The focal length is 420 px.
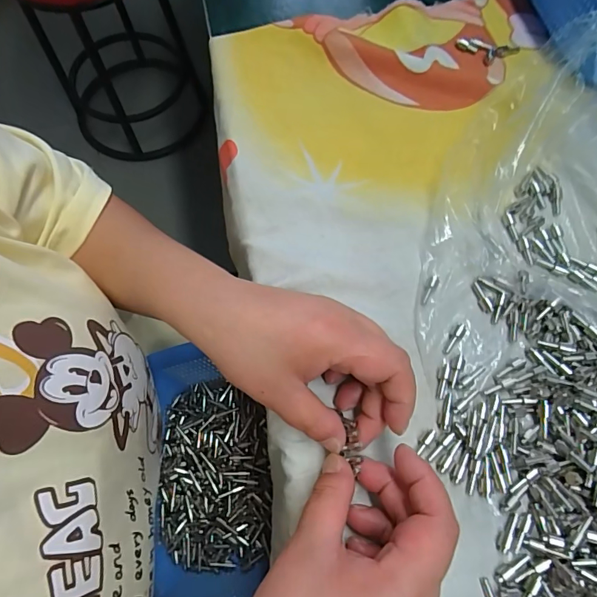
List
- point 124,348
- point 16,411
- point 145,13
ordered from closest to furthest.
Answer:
point 16,411 → point 124,348 → point 145,13

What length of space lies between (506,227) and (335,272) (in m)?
0.13

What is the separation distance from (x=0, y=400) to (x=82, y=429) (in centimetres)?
4.1

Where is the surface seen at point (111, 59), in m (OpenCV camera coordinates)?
(-0.556, -0.710, 1.253)

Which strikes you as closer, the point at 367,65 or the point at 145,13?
the point at 367,65

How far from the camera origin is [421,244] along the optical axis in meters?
0.29

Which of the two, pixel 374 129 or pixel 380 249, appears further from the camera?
pixel 374 129

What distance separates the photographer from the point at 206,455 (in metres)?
0.38

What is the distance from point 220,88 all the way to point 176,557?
40.5 cm

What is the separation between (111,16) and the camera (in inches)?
43.63

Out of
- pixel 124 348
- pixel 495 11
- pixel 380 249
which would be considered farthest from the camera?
pixel 495 11

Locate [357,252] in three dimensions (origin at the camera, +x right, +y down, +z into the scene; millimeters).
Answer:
(42, -32, 293)

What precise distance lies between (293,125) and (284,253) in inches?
4.61

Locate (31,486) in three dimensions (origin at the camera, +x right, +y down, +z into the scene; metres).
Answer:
(-0.121, 0.086, 0.190)

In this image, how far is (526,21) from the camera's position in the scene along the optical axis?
37.0 cm

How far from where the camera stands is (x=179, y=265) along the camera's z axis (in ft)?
0.83

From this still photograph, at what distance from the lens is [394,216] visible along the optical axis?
0.30 meters

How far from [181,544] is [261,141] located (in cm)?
35.1

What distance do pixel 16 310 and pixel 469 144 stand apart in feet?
1.02

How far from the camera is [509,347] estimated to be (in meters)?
0.27

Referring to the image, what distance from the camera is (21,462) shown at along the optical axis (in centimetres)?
19.0

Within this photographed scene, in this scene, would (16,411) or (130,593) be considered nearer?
(16,411)

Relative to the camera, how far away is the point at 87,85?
3.874ft
